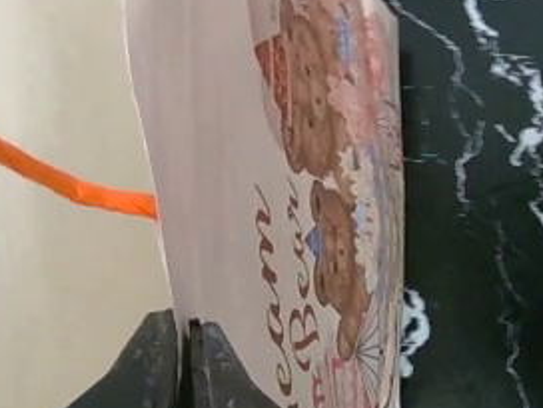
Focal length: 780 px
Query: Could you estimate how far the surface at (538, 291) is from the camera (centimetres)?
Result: 38
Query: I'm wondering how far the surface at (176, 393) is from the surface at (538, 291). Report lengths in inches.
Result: 12
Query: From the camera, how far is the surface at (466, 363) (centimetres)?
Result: 38
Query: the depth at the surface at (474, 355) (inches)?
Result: 15
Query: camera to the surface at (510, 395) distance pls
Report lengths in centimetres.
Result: 37
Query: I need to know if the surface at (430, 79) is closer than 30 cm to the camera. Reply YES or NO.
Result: NO
